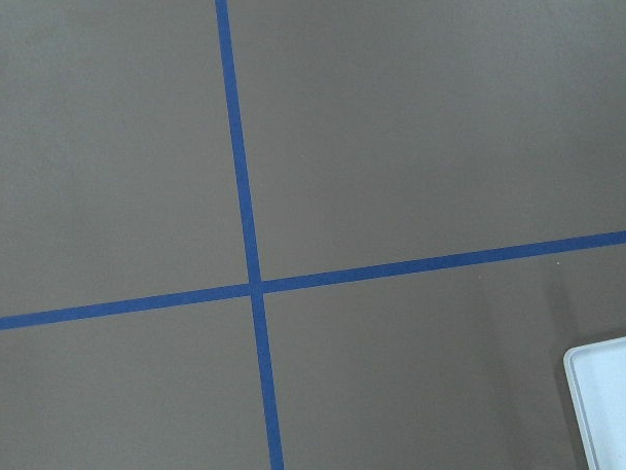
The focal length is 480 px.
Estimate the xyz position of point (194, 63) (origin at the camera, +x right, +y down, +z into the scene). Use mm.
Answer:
(-101, -147, 408)

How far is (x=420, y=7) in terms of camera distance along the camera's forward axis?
0.413m

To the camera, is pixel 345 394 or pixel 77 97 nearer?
pixel 345 394

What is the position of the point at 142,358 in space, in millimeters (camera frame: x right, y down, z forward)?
(-136, 98, 379)

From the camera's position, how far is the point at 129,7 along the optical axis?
41.5 cm

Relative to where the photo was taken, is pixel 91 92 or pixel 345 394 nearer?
pixel 345 394

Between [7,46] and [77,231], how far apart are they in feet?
0.584

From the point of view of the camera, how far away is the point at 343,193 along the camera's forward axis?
1.293 feet

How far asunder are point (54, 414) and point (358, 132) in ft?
1.094

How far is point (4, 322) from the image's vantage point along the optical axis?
15.08 inches

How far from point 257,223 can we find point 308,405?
15.0cm

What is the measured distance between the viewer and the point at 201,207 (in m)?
0.393

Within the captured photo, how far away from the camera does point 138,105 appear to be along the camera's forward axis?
0.404 m

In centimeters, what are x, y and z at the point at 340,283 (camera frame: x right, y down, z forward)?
(2.2, 3.9, 38.6)

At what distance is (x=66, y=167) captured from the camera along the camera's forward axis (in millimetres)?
398

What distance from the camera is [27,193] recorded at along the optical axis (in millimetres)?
395

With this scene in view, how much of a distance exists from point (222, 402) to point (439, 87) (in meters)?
0.313

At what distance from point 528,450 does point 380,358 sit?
133mm

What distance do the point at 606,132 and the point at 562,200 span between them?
7.0 centimetres

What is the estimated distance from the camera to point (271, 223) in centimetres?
39.2

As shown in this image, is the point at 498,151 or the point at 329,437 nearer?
the point at 329,437
